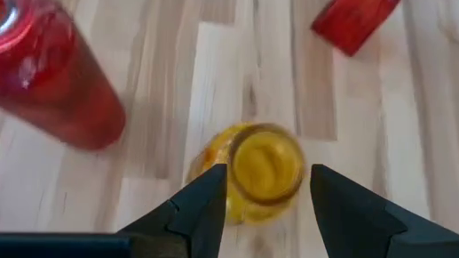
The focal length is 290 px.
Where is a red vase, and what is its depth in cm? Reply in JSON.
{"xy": [30, 69], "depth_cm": 10.7}
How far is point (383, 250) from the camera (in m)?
0.061
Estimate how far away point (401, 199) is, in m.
0.255
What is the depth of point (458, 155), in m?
0.282
